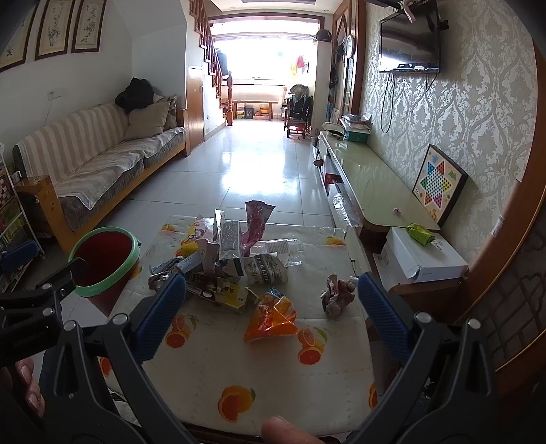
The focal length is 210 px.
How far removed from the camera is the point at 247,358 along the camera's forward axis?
297 millimetres

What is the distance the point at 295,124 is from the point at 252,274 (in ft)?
10.36

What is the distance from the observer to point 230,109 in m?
3.77

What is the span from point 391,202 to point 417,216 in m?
0.15

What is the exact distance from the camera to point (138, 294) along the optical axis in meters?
0.38

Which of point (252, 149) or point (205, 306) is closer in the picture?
point (205, 306)

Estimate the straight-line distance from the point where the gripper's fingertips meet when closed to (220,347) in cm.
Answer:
28.5

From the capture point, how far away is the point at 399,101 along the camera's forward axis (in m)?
1.07

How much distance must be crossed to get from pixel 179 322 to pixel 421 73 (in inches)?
58.83

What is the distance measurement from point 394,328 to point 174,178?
2.07 meters

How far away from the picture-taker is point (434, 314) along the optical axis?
21.99 inches

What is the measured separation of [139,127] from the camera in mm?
1729

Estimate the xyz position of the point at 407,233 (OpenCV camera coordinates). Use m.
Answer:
(0.509, 0.072, 0.669)

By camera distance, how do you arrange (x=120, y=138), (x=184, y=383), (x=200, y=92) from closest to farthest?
(x=184, y=383)
(x=120, y=138)
(x=200, y=92)

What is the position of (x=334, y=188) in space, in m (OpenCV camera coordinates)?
(0.399, -0.163, 1.293)

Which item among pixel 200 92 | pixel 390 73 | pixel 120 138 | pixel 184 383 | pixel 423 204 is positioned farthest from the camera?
pixel 200 92

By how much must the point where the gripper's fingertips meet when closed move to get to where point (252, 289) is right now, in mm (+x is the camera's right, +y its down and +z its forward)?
(-43, 123, 299)

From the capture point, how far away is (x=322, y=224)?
1368 mm

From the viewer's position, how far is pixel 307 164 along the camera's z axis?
7.465ft

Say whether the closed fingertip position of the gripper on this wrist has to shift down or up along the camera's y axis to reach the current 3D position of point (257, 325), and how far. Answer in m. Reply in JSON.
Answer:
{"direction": "down", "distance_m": 0.148}

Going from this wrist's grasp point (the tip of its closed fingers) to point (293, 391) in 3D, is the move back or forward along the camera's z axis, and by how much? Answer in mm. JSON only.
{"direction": "forward", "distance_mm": 119}

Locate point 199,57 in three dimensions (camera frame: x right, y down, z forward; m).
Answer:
(-0.959, -2.095, 2.104)

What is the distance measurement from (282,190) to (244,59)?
11.292ft

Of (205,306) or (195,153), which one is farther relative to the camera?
(195,153)

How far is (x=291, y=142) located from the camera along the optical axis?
2.97m

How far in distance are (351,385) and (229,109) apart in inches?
170.16

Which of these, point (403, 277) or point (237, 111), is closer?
point (403, 277)
